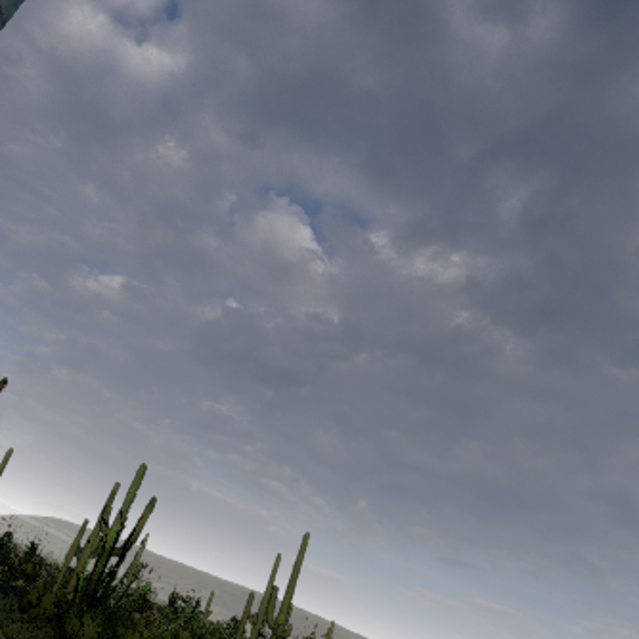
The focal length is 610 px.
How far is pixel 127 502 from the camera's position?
1105 inches

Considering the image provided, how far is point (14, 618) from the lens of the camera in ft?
73.1

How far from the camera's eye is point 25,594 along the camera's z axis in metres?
24.5

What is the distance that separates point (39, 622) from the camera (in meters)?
24.1
